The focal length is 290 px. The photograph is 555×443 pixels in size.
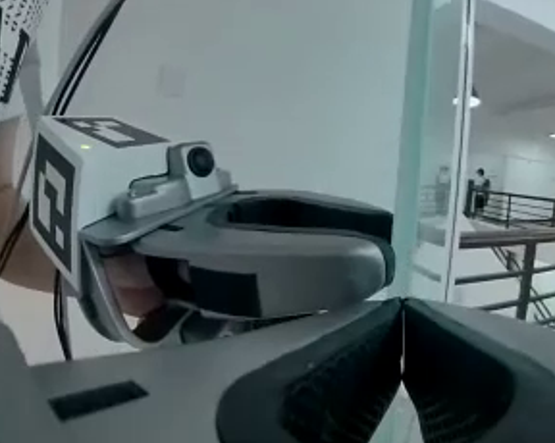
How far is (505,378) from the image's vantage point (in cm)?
5.4

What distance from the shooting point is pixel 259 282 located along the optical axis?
110 millimetres

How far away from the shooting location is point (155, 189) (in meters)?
0.15

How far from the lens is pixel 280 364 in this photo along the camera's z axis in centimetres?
7.7

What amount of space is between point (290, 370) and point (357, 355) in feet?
0.08

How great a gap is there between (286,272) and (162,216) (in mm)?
68

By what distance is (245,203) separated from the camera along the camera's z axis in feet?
0.54

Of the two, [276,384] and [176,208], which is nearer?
[276,384]

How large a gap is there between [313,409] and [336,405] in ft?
0.04

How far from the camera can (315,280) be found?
0.11m

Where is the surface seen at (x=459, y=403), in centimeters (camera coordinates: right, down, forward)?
(4.9, 6.0, 7.3)

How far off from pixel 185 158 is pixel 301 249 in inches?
3.57

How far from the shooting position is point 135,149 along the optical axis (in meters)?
0.15

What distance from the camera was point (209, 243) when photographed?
0.12 meters

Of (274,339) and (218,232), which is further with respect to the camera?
(218,232)

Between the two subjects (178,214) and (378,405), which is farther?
(178,214)

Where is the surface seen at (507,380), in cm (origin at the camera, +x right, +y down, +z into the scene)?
(5.0, 4.3, 5.3)
